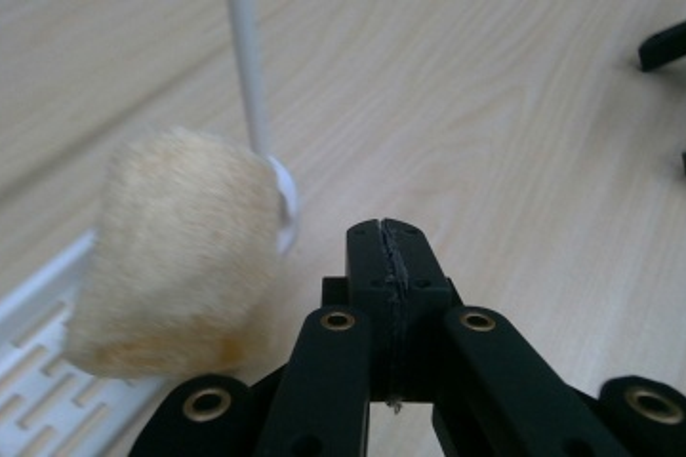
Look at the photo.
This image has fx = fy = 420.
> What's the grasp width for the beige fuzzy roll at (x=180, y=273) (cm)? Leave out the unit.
5.5
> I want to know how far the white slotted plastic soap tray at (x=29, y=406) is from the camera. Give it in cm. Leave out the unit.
15.2
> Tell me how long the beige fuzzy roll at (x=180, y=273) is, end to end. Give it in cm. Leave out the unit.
8.2
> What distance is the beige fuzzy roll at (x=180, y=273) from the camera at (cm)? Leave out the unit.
12.6
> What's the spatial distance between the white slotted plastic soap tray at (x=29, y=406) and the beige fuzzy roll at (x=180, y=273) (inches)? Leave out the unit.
3.5
